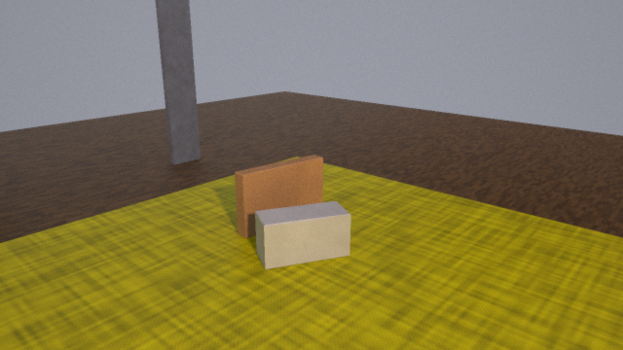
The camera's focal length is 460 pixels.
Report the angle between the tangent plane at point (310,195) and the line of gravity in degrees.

0 deg.

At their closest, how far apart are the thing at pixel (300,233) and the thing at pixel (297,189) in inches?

1.0 inches.

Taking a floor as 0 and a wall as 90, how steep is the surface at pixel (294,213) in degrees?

0 deg.

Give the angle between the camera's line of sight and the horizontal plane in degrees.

18 deg.

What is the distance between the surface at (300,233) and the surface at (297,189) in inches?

2.9 inches.

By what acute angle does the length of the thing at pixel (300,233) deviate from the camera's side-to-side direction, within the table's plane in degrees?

19 deg.

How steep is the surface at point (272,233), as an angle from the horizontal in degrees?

90 deg.

